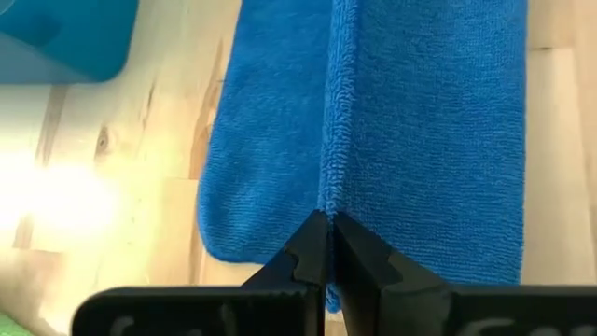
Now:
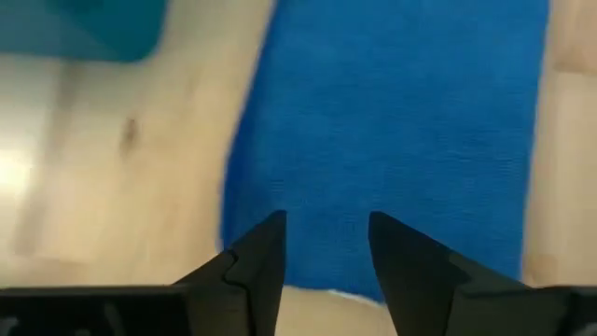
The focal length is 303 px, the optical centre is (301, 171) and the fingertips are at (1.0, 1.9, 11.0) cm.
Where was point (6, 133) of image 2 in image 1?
[8, 147]
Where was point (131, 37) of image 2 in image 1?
[97, 60]
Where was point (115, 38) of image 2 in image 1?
[82, 62]
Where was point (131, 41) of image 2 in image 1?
[99, 63]
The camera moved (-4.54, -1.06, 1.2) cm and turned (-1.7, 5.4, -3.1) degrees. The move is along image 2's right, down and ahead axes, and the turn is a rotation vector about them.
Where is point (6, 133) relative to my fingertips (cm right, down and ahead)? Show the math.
Match in image 1: (8, 147)
Lens distortion: small
Corrected for the turn = (8, 147) rotated by (1.7, -5.4, 3.1) degrees = (-52, 117)
Parallax in x = -52 - 6 = -58 px
Pixels from centre = -52 - 301 = -353 px
Depth = (focal length × move right - pixels from centre × move ahead) / parallax = (303 × (-4.54) - (-353) × 1.2) / (-58) = (-1375.62 - (-423.6)) / (-58) = -952.02 / (-58) = 16.4 cm
Right of the camera ≈ -16.2 cm
Down from the camera ≈ -2.1 cm
From the fingertips = (right, down, depth) - fingertips = (-16.2, -2.1, 16.4) - (1.0, 1.9, 11.0) = (-17.2, -4.0, 5.4) cm
Would closing now pinch that exact spot? no
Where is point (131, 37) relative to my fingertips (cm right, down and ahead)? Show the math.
Match in image 1: (97, 60)
Lens distortion: small
Corrected for the turn = (97, 60) rotated by (1.7, -5.4, 3.1) degrees = (57, 29)
Parallax in x = 57 - 131 = -74 px
Pixels from centre = 57 - 301 = -244 px
Depth = (focal length × move right - pixels from centre × move ahead) / parallax = (303 × (-4.54) - (-244) × 1.2) / (-74) = (-1375.62 - (-292.8)) / (-74) = -1082.82 / (-74) = 14.6 cm
Right of the camera ≈ -8.3 cm
Down from the camera ≈ -6.6 cm
From the fingertips = (right, down, depth) - fingertips = (-8.3, -6.6, 14.6) - (1.0, 1.9, 11.0) = (-9.3, -8.5, 3.6) cm
Would closing now pinch that exact spot? no
